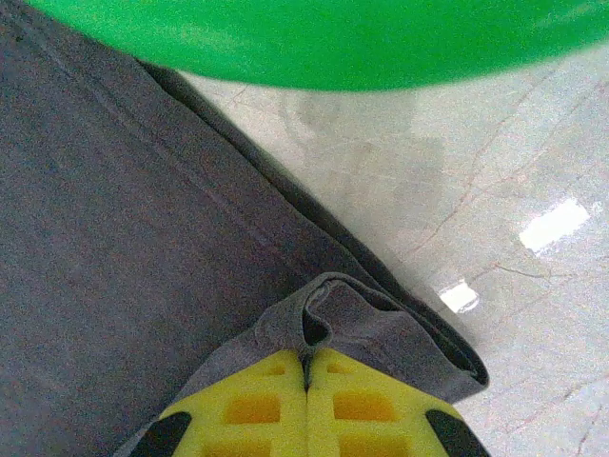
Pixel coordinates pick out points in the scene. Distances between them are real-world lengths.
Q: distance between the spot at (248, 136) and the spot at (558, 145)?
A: 10.3 cm
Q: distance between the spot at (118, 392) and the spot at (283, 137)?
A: 15.8 cm
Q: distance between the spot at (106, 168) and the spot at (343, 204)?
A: 9.6 cm
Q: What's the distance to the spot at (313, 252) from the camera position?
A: 14.5 cm
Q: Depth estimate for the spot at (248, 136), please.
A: 13.6 cm
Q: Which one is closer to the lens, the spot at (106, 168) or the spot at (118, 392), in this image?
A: the spot at (106, 168)
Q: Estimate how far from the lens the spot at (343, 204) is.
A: 13.9 cm
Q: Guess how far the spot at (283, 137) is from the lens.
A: 13.4 cm
